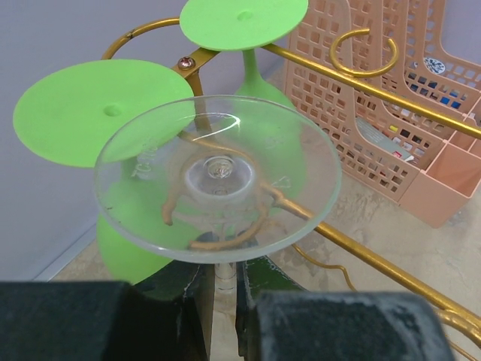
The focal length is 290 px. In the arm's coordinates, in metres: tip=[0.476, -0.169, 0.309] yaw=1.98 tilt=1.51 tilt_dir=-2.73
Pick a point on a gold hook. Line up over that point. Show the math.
Gold hook: pixel (344, 71)
Where the gripper would land: (251, 343)
Offset right in the picture: about 0.062 m
Offset up in the picture: about 0.059 m
Picture right, in the arm's axes = (cos(yaw), sin(yaw)) = (cos(1.98), sin(1.98)) = (-0.398, 0.917)
Picture up, in the arm's axes = (-sin(yaw), cos(yaw)) = (-0.917, -0.398)
Move = offset right * picture right + offset up * picture up = 0.062 * (-0.398, 0.917) + 0.059 * (-0.917, -0.398) = (-0.079, 0.033) m
New position = tip + move = (0.476, -0.169) + (-0.079, 0.033) = (0.397, -0.136) m
Length of the move = sqrt((-0.079)^2 + 0.033^2) = 0.086 m
Lined up to begin with (within 0.02 m)? 0.086 >= 0.02, so no
